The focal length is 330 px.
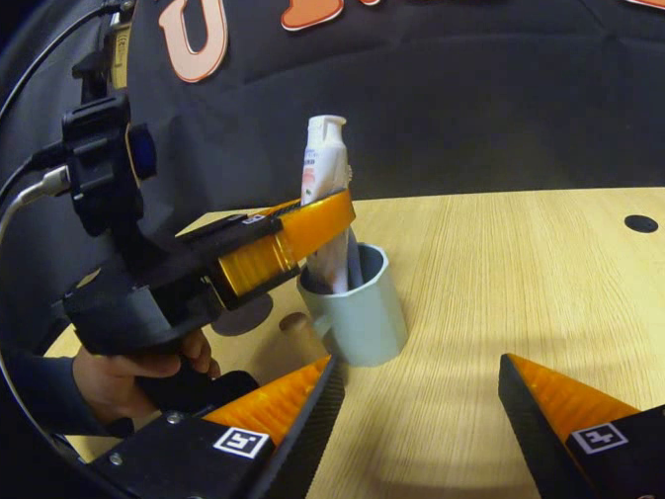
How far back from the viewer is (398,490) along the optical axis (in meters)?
0.173

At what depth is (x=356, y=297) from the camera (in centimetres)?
23.7

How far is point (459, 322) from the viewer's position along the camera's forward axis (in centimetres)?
30.9

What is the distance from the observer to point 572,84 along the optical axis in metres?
0.327

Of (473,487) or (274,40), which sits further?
(274,40)

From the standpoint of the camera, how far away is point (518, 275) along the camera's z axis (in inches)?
13.16

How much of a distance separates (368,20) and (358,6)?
3.5cm

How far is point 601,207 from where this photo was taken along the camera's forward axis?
378mm

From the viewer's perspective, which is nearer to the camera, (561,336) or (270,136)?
(561,336)

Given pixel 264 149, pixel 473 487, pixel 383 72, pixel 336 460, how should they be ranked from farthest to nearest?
pixel 264 149
pixel 383 72
pixel 336 460
pixel 473 487

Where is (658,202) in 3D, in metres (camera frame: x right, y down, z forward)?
(0.529, -0.096, 0.330)

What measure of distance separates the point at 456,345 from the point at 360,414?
0.119 m

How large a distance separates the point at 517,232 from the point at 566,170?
0.603 ft

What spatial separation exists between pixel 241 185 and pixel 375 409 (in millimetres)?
597

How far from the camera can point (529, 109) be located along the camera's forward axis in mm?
386

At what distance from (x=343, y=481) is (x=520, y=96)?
0.576 m

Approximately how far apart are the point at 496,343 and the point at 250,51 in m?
0.634

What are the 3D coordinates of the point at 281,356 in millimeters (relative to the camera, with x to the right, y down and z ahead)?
(-61, 131, 340)

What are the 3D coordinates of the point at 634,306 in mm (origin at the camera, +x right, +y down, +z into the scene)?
(308, 70, 224)

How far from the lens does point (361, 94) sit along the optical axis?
0.478 m

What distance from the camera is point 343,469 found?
20.3 cm

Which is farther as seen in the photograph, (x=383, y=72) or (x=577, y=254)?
(x=383, y=72)

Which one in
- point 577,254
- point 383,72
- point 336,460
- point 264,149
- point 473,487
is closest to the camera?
point 473,487
